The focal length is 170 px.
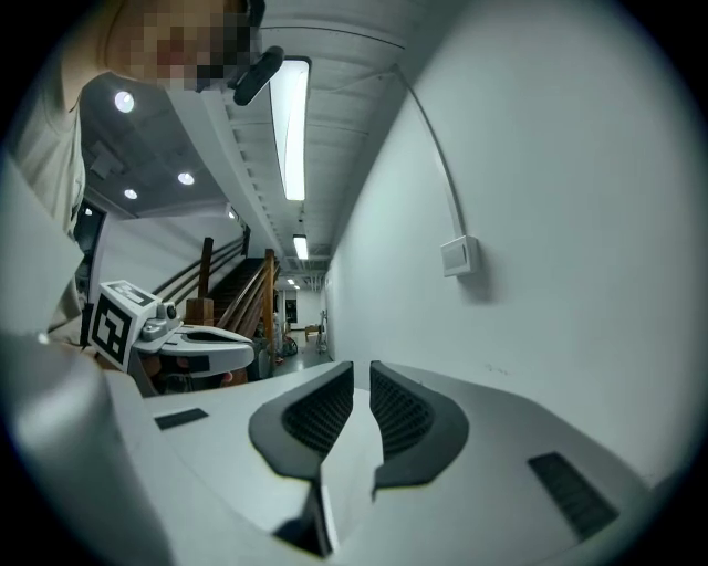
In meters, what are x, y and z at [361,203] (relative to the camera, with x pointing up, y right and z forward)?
(0.650, 0.036, 1.341)

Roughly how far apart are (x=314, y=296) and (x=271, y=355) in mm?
2084

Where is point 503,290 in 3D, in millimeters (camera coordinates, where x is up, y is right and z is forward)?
(-19, 303, 282)

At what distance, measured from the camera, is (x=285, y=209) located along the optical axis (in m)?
2.229

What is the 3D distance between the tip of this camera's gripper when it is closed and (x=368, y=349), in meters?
1.158

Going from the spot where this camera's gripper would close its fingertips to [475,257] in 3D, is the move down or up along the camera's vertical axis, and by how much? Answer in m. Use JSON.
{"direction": "up", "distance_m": 0.108}

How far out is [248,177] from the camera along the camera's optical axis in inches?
56.92

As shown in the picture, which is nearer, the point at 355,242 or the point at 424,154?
the point at 424,154

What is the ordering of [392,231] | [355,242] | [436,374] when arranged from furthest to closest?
[355,242], [392,231], [436,374]

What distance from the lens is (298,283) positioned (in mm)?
4442

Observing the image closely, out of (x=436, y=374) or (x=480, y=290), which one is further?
(x=436, y=374)

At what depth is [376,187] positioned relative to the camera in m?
0.988

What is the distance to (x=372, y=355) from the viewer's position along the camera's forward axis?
3.593ft

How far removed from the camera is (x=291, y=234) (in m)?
3.074

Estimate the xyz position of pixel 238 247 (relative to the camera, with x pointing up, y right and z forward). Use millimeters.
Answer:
(1000, -3483, 4295)

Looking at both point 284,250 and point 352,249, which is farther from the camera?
point 284,250

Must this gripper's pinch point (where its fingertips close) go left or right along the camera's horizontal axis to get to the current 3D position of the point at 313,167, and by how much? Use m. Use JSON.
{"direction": "left", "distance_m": 0.436}

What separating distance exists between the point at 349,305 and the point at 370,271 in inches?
31.98

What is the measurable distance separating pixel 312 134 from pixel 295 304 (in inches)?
155.42

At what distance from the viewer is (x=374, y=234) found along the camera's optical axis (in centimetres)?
104.8

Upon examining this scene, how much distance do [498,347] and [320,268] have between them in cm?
406.9

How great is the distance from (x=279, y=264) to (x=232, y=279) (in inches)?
49.71

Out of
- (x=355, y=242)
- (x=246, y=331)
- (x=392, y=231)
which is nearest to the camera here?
(x=392, y=231)

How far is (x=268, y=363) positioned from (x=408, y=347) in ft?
8.752

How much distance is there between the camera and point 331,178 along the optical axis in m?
1.689

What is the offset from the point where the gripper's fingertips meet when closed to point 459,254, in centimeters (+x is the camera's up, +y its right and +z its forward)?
(11.4, 24.7, 24.8)

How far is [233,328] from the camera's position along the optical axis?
1.517 meters
